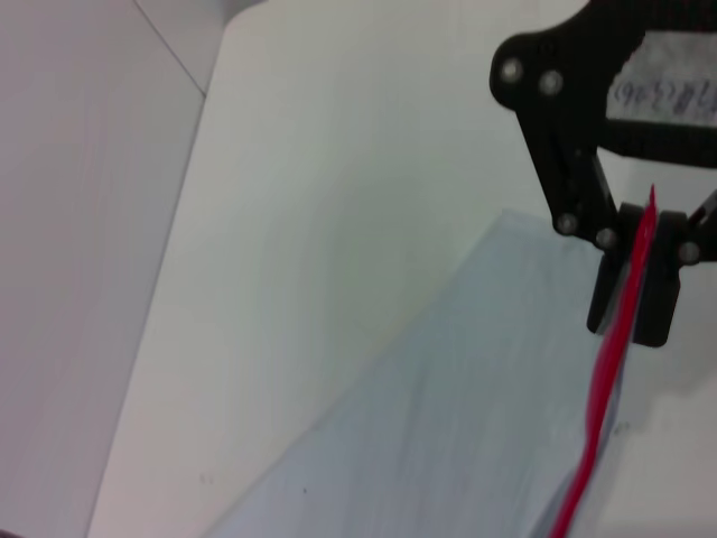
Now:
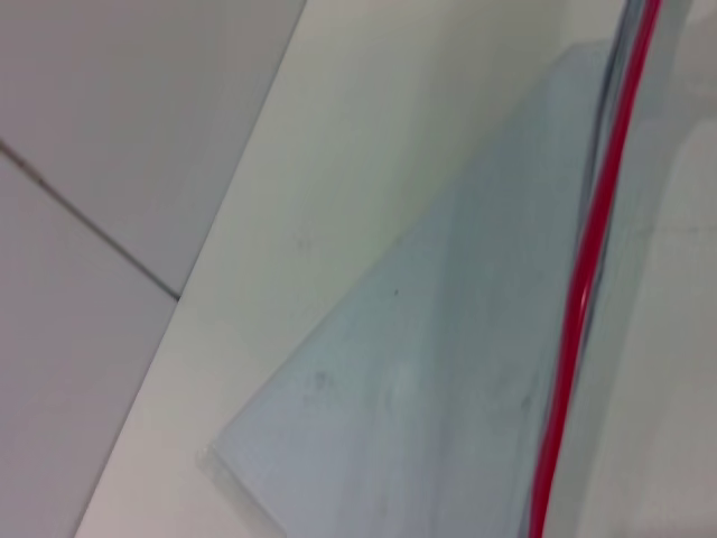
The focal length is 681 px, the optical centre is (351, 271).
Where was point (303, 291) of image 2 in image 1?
out of view
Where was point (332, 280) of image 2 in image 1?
[237, 522]
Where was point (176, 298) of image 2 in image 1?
out of view
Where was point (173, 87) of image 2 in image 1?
[38, 337]
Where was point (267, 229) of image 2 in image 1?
[162, 463]
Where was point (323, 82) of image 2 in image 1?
[201, 283]
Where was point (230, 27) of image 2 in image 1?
[94, 250]
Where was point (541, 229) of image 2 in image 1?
[437, 443]
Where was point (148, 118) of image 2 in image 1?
[14, 380]
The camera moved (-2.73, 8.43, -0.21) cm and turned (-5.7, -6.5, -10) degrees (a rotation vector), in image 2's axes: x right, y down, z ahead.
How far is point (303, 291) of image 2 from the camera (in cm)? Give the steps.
Same point in image 1: out of view, so can't triangulate
Estimated depth ~ 39.7 cm
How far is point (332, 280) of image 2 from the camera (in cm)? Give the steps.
Same point in image 1: (237, 522)
Lens distortion: small
Without the rotation = (237, 522) rotated by (5.7, 6.5, 10) degrees = (283, 429)
Shift in y = 429 - 280 = 149 px
Pixels from centre = 429 - 271 = 158 px
Depth = (focal length * move down - pixels from centre * move ahead) / shift = (681 * 8.43 - 158 * (-0.21)) / 149 = (5740.83 - (-33.18)) / 149 = 5774.01 / 149 = 38.8 cm
